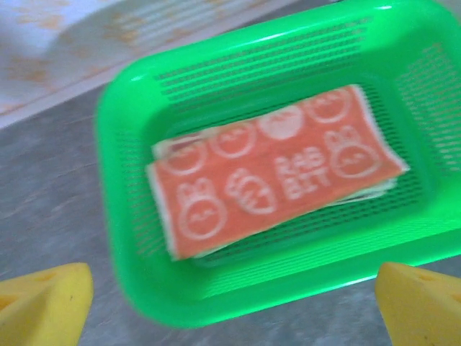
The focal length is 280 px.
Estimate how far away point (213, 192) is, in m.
0.310
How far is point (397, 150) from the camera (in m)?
0.338
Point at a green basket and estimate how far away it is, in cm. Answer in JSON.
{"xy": [122, 216], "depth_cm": 25.6}
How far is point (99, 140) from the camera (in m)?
0.279
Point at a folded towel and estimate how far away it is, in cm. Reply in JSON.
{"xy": [277, 176], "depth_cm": 30.6}
